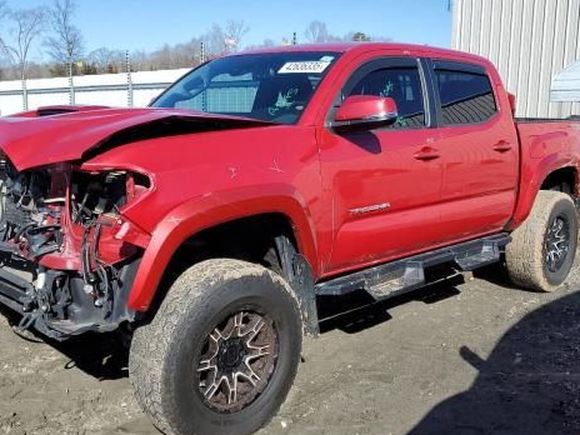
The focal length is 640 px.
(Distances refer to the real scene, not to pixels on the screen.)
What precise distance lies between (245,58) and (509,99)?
241 cm

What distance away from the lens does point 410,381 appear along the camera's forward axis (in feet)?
13.2

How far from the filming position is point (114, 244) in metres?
2.85

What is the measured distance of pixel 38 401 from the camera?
3735 mm

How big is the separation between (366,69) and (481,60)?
1698 millimetres

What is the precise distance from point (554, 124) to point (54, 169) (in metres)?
4.53

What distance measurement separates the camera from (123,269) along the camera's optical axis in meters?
2.95

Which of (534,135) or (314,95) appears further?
(534,135)

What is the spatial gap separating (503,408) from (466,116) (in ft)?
7.36

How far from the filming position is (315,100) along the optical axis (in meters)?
3.78

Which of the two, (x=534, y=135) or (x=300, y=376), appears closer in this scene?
(x=300, y=376)

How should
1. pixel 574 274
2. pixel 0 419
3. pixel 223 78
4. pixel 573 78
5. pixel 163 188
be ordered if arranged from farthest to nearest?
1. pixel 573 78
2. pixel 574 274
3. pixel 223 78
4. pixel 0 419
5. pixel 163 188

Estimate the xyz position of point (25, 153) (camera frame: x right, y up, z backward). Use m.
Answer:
(-1.18, 0.29, -2.88)

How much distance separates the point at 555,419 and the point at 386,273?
4.34ft

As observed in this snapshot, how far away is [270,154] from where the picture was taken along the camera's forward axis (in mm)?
3390

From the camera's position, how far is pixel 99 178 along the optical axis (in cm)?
306

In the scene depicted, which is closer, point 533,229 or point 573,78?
point 533,229

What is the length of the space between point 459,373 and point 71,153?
2.78 metres

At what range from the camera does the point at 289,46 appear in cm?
455

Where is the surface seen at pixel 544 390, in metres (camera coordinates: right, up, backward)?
(1.56, -1.06, -3.86)

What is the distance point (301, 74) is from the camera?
407 centimetres

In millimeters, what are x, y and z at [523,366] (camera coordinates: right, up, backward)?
(1564, -1002, -4228)

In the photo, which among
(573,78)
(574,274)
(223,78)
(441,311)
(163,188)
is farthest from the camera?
(573,78)
